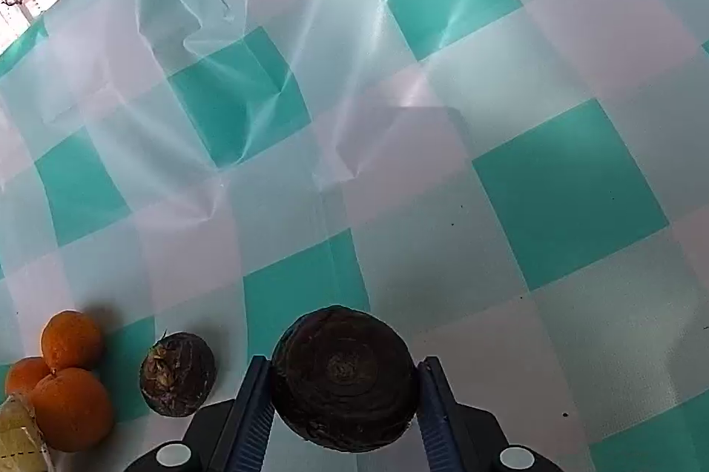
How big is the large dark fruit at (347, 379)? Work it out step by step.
Physical span ~ 3.7 cm
Opposite edges: (271, 379), (416, 379)
Apparent span = 416 - 271 = 145 px
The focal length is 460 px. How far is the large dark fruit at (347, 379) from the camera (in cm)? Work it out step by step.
Distance = focal length * physical span / apparent span = 460 * 3.7 / 145 = 11.7 cm
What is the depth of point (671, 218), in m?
0.125
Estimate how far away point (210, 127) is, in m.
0.208
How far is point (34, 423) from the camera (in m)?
0.150
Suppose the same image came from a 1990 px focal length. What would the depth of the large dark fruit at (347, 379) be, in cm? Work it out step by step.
Distance = focal length * physical span / apparent span = 1990 * 3.7 / 145 = 50.8 cm
